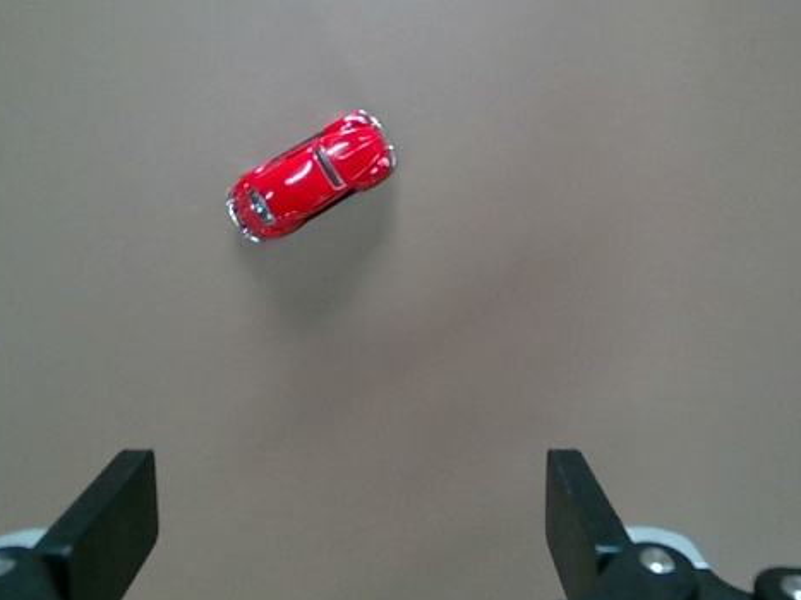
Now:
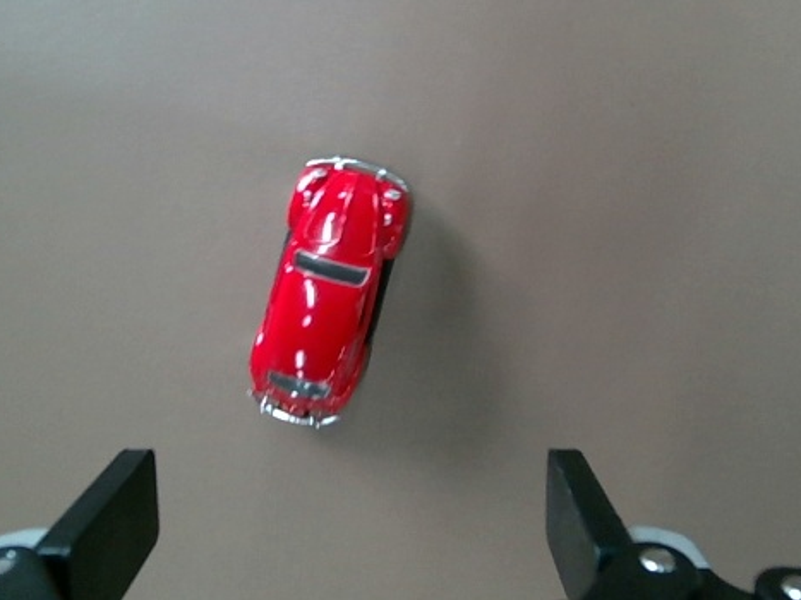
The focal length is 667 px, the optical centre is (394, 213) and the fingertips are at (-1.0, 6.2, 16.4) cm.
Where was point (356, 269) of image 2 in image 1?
[339, 179]
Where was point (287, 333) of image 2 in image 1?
[274, 178]
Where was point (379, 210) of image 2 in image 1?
[374, 163]
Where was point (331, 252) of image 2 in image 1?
[334, 160]
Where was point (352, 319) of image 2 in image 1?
[313, 202]
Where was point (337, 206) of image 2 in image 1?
[354, 142]
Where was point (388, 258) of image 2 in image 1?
[356, 188]
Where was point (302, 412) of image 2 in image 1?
[245, 223]
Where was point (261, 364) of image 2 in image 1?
[247, 181]
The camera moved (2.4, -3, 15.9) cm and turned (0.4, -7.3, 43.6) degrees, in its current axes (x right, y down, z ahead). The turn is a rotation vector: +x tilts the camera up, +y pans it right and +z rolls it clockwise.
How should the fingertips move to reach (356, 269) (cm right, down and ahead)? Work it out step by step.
In image 1: (339, 179)
Lens distortion: small
Corrected for the turn = (339, 179) rotated by (-0.4, 7.3, -43.6) degrees = (410, 200)
Disparity in y = 200 − 269 = -69 px
Pixels from centre = 200 − 213 = -13 px
Depth = (focal length × move down − pixels from centre × move ahead) ÷ disparity = (667 × (-3) − (-13) × 15.9) ÷ (-69) = (-2001 − (-206.7)) ÷ (-69) = -1794.3 ÷ (-69) = 26.0 cm
Right of the camera = (x − centre x) × depth ÷ focal length = (356 − 394) × 26.0 ÷ 667 = -1.5 cm
Down from the camera = (y − centre y) × depth ÷ focal length = (269 − 213) × 26.0 ÷ 667 = 2.2 cm
Offset = (right, down, depth) − fingertips = (-1.5, 2.2, 26.0) − (-1.0, 6.2, 16.4) = (-0.5, -4.0, 9.6) cm
Would closing now pinch that exact spot? no
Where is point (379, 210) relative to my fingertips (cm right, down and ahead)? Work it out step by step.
In image 1: (374, 163)
Lens distortion: small
Corrected for the turn = (374, 163) rotated by (-0.4, 7.3, -43.6) degrees = (424, 164)
Disparity in y = 164 − 210 = -46 px
Pixels from centre = 164 − 213 = -49 px
Depth = (focal length × move down − pixels from centre × move ahead) ÷ disparity = (667 × (-3) − (-49) × 15.9) ÷ (-46) = (-2001 − (-779.1)) ÷ (-46) = -1221.9 ÷ (-46) = 26.6 cm
Right of the camera = (x − centre x) × depth ÷ focal length = (379 − 394) × 26.6 ÷ 667 = -0.6 cm
Down from the camera = (y − centre y) × depth ÷ focal length = (210 − 213) × 26.6 ÷ 667 = -0.1 cm
Offset = (right, down, depth) − fingertips = (-0.6, -0.1, 26.6) − (-1.0, 6.2, 16.4) = (0.4, -6.3, 10.2) cm
Would closing now pinch that exact spot? no
